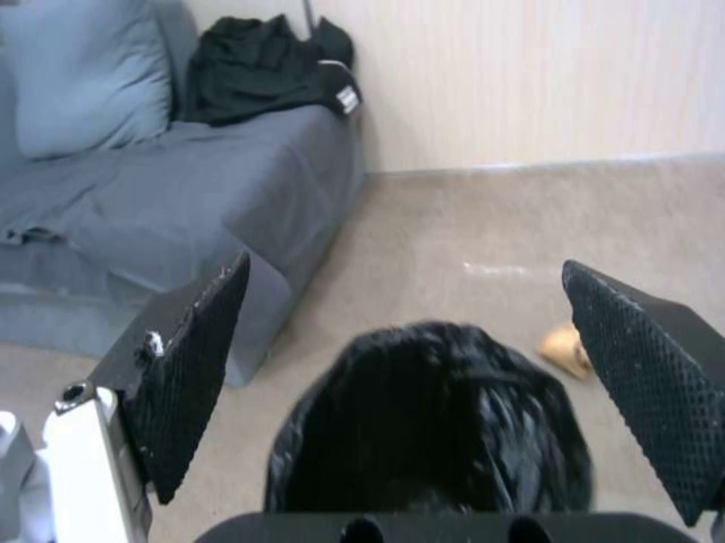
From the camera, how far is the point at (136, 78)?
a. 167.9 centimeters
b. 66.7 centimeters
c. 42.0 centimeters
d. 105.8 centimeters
d.
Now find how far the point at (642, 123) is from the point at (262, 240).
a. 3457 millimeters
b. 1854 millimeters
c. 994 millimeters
c.
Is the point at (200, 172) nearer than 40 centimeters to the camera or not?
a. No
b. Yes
a.
